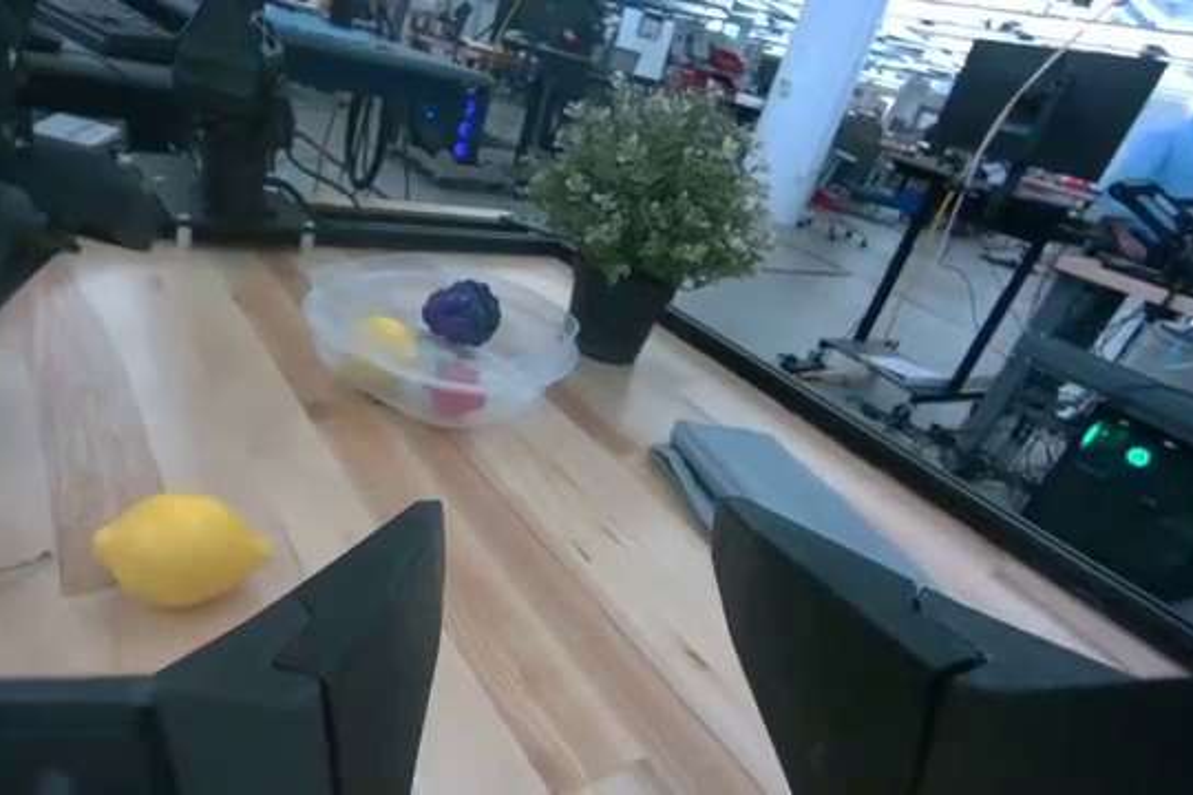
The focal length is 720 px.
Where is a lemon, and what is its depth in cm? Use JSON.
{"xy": [180, 550], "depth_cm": 26.0}
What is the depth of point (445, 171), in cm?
380.6
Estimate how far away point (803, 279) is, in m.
4.337
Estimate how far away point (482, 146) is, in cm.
382.5
